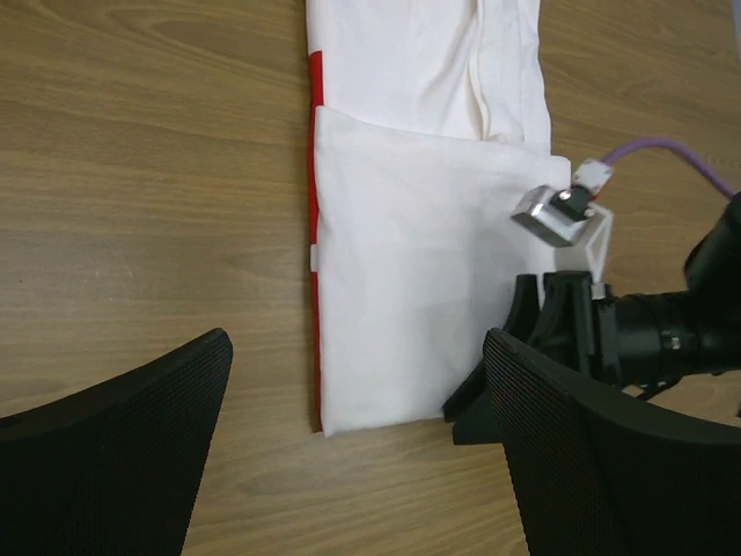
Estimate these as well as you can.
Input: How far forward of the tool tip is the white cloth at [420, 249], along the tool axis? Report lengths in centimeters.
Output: 15.2cm from the fingertips.
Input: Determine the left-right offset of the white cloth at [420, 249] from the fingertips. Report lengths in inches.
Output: Best guess: 1.6in right.
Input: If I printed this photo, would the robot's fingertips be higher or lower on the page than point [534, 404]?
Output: The robot's fingertips are higher in the photo.
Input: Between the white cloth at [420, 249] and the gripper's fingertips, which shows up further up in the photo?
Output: The white cloth at [420, 249] is further up in the photo.
